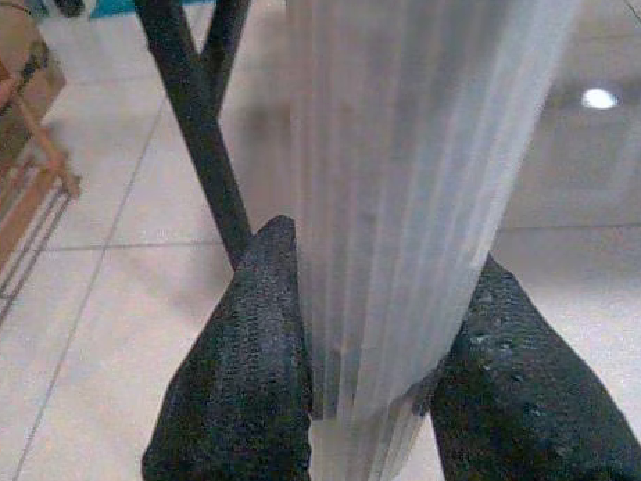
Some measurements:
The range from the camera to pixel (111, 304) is 0.957 m.
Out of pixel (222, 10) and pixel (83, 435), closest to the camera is pixel (222, 10).
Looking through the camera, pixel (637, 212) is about 0.921 m away.
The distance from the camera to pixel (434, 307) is 0.062 m.
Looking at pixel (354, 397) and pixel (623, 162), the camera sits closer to pixel (354, 397).
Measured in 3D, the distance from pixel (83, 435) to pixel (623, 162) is 0.982 m.
